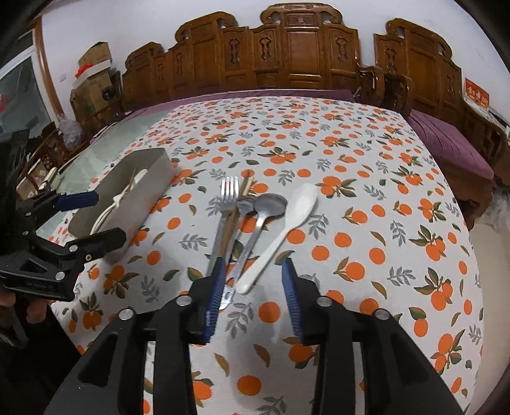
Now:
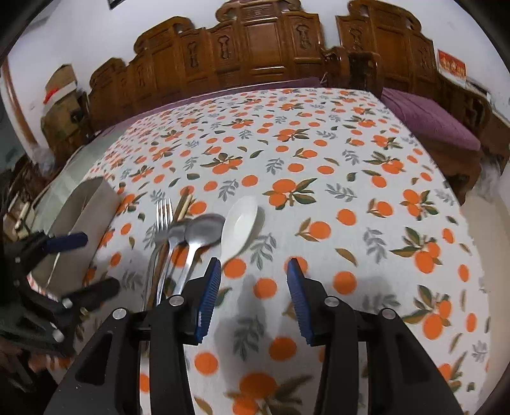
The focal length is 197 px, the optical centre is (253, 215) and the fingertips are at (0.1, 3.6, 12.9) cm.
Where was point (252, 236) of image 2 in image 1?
[310, 214]
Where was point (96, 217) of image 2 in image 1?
[153, 184]
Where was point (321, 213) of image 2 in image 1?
[360, 205]
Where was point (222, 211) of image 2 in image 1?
[282, 193]
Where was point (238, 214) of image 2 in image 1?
[300, 196]
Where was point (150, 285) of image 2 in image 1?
[219, 246]
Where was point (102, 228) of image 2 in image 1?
[156, 195]
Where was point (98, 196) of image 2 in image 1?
[159, 165]
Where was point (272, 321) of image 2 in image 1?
[326, 278]
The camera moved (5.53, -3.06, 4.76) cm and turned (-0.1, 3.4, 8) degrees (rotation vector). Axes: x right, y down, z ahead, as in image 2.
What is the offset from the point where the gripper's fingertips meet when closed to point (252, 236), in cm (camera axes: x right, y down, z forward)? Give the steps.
Same point in image 1: (310, 214)
Lens distortion: small
Without the rotation = (310, 214) rotated by (0.1, -3.4, -8) degrees = (297, 207)
Disparity in x = 297 - 252 = 45 px
Pixels from centre = 297 - 253 = 44 px
Depth = (focal length · move right - pixels from centre · move ahead) / disparity = (197 · 5.53 - 44 · 4.76) / 45 = (1089.41 - 209.44) / 45 = 879.97 / 45 = 19.6 cm
Right of the camera = (x - centre x) · depth / focal length = (252 - 253) · 19.6 / 197 = -0.1 cm
Down from the camera = (y - centre y) · depth / focal length = (236 - 215) · 19.6 / 197 = 2.1 cm
From the fingertips = (right, down, depth) - fingertips = (-0.1, 2.1, 19.6) - (0.1, 3.6, 12.9) = (-0.2, -1.5, 6.7) cm
Is that point where the fingertips would close? no
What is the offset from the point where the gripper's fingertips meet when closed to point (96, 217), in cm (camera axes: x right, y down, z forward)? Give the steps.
Same point in image 1: (153, 184)
Lens distortion: too large to triangulate
Depth by eye ≈ 22.3 cm
Right of the camera ≈ -23.3 cm
Down from the camera ≈ 0.3 cm
From the fingertips = (right, down, depth) - fingertips = (-23.3, 0.3, 22.3) - (0.1, 3.6, 12.9) = (-23.4, -3.3, 9.4) cm
Is that point where the fingertips would close? no
